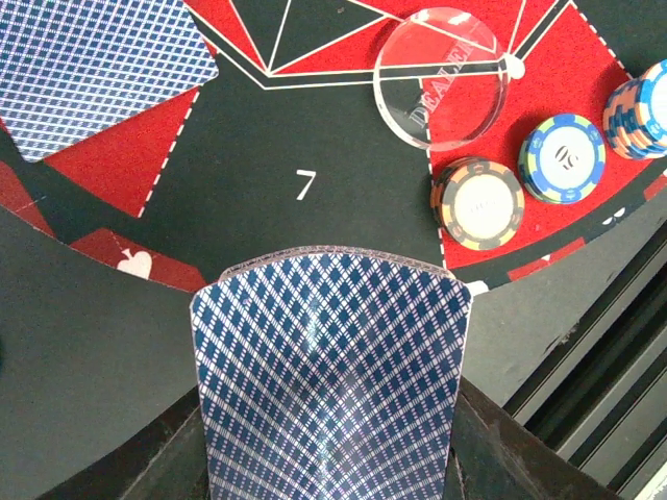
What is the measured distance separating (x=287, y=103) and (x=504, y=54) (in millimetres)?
106

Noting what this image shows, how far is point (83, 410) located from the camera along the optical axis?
0.177 meters

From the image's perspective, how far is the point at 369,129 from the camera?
0.600 ft

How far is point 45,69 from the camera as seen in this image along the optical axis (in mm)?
158

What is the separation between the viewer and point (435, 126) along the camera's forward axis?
18.5 centimetres

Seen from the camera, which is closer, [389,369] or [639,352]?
[389,369]

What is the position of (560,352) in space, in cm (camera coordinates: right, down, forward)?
(11.9, 5.3, 21.3)

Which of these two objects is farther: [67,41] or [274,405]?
[67,41]

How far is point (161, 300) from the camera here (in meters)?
0.177

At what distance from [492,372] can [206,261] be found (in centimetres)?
15.0

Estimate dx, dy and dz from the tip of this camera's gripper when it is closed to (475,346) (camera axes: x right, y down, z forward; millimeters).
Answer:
(70, 14, 108)

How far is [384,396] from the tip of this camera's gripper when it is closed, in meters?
0.016

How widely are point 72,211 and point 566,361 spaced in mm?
248

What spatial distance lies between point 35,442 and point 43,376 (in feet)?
0.097

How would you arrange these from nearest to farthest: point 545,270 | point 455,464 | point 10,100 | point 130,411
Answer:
point 455,464
point 10,100
point 130,411
point 545,270

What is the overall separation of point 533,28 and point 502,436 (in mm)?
199

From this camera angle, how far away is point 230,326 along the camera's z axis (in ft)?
0.247

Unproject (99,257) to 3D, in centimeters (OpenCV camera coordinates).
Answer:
(-9.9, 0.2, 17.1)

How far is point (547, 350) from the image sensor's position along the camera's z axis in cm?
21.1

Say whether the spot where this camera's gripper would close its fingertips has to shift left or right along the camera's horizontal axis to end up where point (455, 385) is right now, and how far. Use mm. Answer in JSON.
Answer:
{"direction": "right", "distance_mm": 23}

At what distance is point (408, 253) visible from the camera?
0.627 feet

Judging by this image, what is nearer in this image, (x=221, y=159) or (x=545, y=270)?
(x=221, y=159)

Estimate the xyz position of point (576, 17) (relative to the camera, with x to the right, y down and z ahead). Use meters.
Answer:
(0.116, -0.113, 0.194)

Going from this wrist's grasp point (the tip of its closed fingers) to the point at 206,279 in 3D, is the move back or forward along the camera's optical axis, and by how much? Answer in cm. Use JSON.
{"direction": "forward", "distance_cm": 8.3}

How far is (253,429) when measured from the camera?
81mm

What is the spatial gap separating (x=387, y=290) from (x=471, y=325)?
0.453 ft

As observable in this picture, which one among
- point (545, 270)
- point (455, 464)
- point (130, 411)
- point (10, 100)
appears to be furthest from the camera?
point (545, 270)
